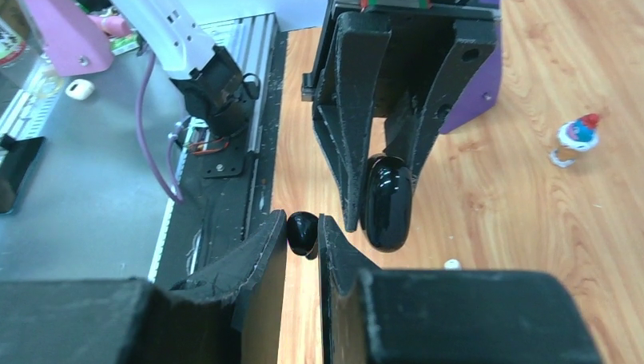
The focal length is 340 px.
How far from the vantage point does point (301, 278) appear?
1.413ft

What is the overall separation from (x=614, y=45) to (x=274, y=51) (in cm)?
56.5

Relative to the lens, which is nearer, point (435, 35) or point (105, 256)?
point (435, 35)

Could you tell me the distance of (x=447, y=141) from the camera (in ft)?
1.62

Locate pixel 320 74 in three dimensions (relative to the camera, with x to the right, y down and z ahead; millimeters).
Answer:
(-1, -63, 200)

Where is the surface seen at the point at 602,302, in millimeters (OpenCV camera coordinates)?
(294, 126, 362)

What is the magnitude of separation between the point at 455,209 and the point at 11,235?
0.69 m

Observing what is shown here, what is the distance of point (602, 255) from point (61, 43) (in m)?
0.96

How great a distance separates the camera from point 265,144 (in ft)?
1.83

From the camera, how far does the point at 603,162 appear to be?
0.44 meters

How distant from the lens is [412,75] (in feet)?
0.61

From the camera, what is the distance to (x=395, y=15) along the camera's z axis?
5.78 inches

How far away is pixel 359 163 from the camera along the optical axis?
0.611 feet

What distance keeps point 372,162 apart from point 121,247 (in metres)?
0.46

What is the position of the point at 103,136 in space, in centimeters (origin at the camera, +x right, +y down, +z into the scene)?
(-40.9, -8.4, 62.9)

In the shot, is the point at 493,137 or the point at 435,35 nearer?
the point at 435,35

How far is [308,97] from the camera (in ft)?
0.74

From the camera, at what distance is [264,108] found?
59.8 centimetres

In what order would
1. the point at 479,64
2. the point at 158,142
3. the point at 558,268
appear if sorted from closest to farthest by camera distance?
the point at 479,64
the point at 558,268
the point at 158,142

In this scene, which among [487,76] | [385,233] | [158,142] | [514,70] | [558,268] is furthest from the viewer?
[158,142]

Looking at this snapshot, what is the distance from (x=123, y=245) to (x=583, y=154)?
649 mm

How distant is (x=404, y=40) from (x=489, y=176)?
1.152 ft
